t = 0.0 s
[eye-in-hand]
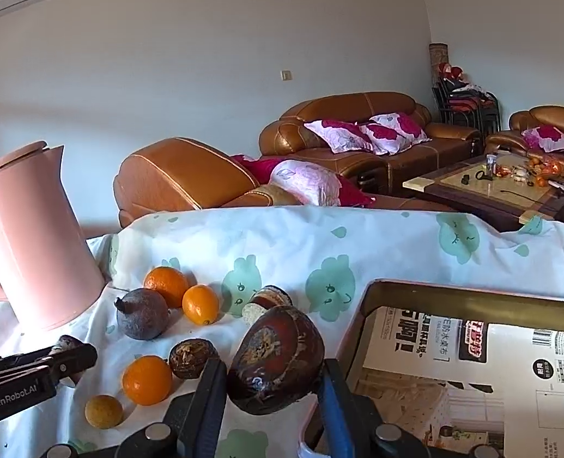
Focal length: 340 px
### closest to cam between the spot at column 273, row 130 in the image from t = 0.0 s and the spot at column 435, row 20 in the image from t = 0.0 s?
spot at column 273, row 130 in the image from t = 0.0 s

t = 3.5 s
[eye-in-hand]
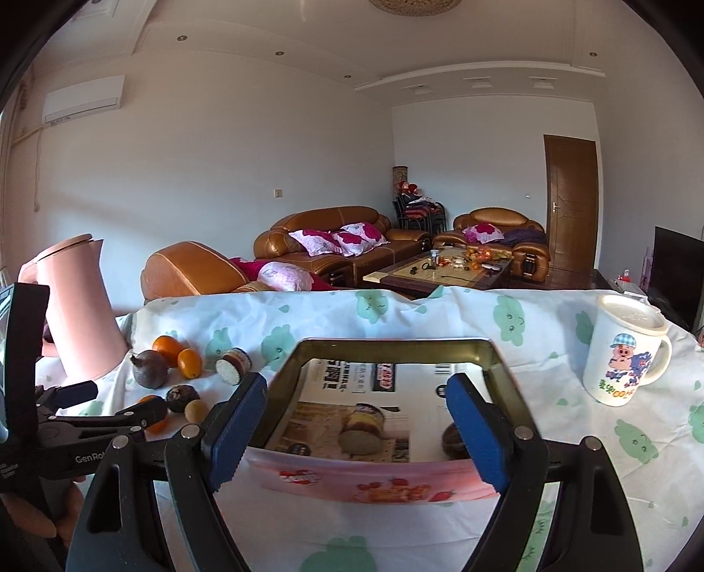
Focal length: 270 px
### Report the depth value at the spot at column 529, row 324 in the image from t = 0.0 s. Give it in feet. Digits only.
0.7

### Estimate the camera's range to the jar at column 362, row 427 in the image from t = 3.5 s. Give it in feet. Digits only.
0.6

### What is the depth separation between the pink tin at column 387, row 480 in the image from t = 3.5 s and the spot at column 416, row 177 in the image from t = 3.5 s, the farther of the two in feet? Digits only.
13.5

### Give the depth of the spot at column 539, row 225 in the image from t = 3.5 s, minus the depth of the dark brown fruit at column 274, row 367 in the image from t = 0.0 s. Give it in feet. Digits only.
9.7

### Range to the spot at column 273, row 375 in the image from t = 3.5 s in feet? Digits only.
0.9

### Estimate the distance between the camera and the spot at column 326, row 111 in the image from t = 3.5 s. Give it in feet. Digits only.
9.7

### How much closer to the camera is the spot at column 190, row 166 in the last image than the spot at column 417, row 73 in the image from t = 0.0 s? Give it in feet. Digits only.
6.0

